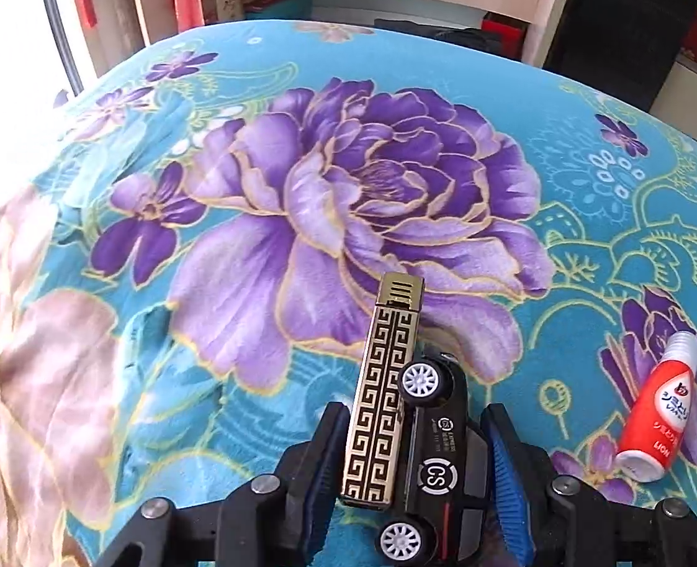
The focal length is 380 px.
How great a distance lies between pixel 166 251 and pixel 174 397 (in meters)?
0.070

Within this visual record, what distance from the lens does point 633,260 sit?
0.520ft

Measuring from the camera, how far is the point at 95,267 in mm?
160

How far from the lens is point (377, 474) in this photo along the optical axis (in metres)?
0.091

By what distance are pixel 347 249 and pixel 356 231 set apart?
11 mm

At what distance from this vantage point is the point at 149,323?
0.145 m

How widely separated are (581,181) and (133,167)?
0.264 meters

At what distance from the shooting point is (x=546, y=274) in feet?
0.504

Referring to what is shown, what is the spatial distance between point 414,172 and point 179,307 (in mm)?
130

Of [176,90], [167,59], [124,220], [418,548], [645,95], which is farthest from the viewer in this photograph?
[645,95]

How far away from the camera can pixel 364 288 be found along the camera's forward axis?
0.498ft

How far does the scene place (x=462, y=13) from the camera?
1.113 m

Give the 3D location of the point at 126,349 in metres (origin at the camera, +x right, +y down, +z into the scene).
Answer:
(-0.094, 0.025, 0.138)

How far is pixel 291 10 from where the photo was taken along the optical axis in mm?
1212

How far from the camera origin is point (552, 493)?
0.209ft

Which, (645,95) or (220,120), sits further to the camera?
(645,95)

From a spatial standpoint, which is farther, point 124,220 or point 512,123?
point 512,123

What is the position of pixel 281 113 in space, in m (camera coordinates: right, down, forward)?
(-0.045, -0.106, 0.220)

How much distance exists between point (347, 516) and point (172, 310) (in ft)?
0.344

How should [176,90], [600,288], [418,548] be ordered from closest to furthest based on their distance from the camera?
[418,548]
[600,288]
[176,90]

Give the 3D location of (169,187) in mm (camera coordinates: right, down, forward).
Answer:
(-98, -52, 186)

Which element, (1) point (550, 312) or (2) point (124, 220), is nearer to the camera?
(1) point (550, 312)

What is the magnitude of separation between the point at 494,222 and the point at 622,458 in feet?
0.395
